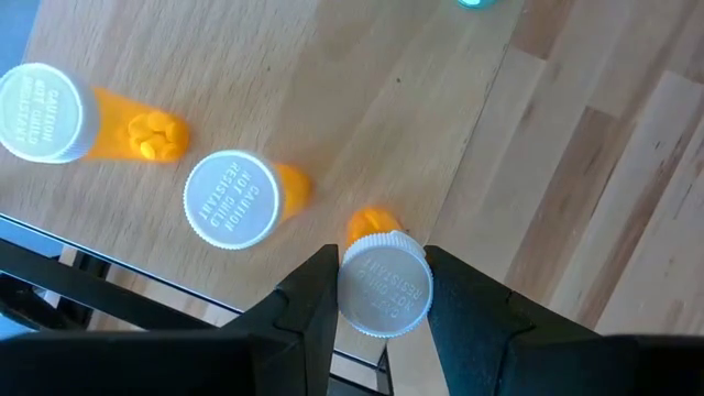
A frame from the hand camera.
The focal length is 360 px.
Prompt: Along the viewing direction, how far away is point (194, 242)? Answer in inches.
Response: 6.4 in from the camera.

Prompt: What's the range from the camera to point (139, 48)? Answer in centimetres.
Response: 15.7 cm or so.

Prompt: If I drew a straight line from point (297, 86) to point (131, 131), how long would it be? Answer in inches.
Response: Somewhere around 2.6 in.

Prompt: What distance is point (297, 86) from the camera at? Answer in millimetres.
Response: The camera is 155 mm from point (297, 86).

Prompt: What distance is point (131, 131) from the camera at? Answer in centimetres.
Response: I'd say 12.7 cm.

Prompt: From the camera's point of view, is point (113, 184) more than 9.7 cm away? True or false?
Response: True.

